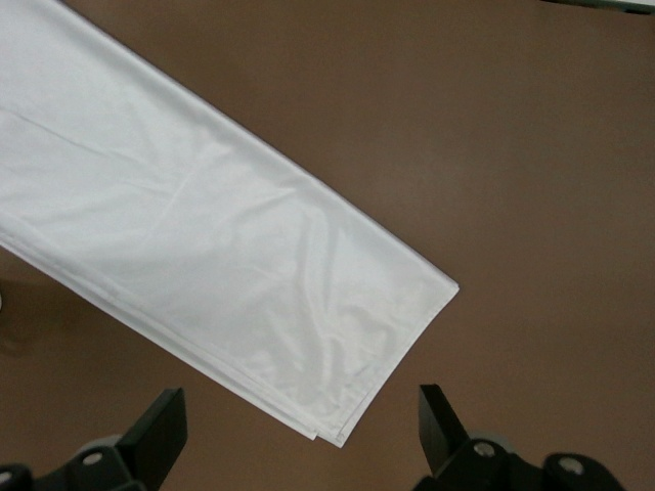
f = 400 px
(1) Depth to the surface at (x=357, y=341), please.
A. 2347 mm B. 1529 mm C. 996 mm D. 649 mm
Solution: D
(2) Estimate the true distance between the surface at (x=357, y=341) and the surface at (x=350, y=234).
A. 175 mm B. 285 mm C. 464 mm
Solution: A
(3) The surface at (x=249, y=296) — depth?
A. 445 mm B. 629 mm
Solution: B
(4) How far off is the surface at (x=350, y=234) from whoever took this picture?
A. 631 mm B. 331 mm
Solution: A
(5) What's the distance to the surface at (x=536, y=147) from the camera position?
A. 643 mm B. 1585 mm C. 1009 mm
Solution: A
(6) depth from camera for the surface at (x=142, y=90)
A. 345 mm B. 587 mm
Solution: B
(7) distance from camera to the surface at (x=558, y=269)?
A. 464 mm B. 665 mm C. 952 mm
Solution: B
